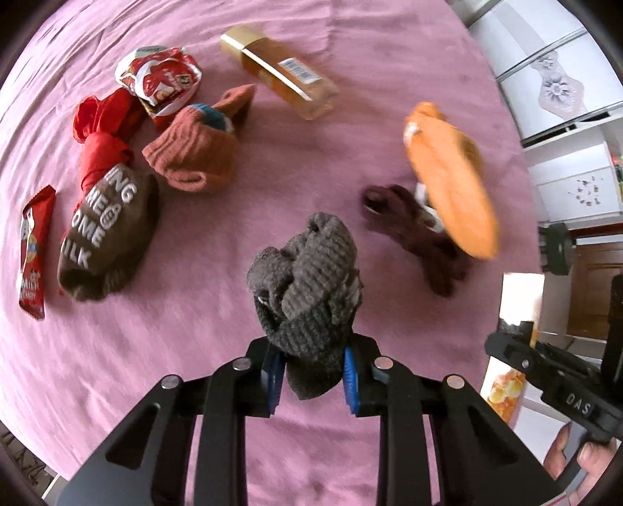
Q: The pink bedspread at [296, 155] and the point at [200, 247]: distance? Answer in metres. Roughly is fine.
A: about 0.09m
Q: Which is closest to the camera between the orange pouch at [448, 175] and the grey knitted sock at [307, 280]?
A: the grey knitted sock
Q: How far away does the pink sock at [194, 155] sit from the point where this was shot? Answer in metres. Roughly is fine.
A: about 0.11m
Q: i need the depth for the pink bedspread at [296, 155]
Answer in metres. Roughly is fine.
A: about 0.15m
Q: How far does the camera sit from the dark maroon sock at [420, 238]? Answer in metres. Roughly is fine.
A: about 0.15m
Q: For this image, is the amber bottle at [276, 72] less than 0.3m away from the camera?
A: yes
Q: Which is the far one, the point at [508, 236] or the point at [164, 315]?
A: the point at [508, 236]
